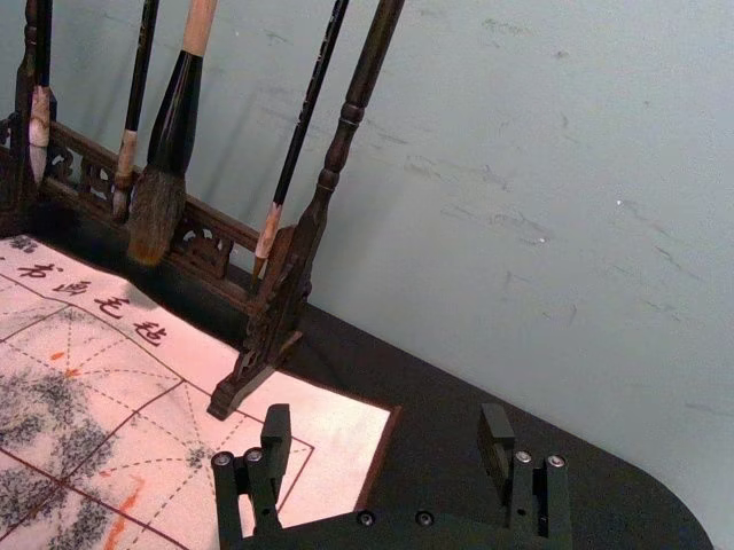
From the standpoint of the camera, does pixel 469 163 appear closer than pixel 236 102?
Yes

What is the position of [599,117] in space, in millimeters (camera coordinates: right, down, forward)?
(175, -117, 332)

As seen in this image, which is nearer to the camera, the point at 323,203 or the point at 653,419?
the point at 323,203

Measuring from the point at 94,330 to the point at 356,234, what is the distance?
222 millimetres

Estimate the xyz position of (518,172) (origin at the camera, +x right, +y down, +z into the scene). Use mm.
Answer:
(124, -82, 359)

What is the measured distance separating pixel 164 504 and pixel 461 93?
342mm

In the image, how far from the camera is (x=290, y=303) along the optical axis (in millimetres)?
306

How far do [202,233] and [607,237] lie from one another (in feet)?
1.011

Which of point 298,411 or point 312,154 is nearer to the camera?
point 298,411

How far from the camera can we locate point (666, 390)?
373 millimetres

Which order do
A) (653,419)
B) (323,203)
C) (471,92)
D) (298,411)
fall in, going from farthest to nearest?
(653,419) → (471,92) → (298,411) → (323,203)

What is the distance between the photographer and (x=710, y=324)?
0.349 m

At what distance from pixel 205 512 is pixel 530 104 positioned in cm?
34.8

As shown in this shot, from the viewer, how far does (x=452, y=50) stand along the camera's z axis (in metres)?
0.349

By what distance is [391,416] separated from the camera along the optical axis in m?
0.330

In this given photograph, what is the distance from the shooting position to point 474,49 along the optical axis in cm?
34.5

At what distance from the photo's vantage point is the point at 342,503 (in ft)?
0.889

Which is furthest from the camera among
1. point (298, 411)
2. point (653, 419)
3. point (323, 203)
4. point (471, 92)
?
point (653, 419)

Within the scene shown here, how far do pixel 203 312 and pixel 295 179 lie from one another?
0.482 ft

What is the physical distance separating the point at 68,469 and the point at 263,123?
0.309 meters

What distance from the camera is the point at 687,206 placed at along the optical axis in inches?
13.03

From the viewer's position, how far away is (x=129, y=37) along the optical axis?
1.406 ft

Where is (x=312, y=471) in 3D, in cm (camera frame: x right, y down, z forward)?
(-3.2, 12.3, 28.2)
